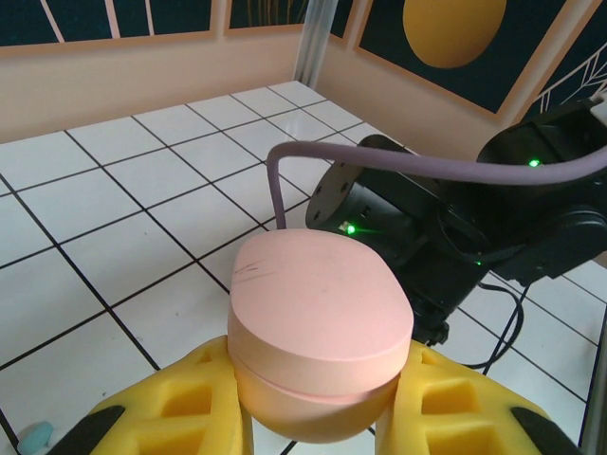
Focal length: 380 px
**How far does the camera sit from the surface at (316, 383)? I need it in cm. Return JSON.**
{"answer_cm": 6.6}

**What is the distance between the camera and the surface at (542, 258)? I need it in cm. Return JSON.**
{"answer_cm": 19.5}

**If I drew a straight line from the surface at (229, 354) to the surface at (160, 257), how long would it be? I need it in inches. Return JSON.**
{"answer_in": 14.0}

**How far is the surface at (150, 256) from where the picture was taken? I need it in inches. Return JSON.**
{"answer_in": 15.8}

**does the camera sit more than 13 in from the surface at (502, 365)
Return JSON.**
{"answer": true}

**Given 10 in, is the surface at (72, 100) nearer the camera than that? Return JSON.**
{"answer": false}

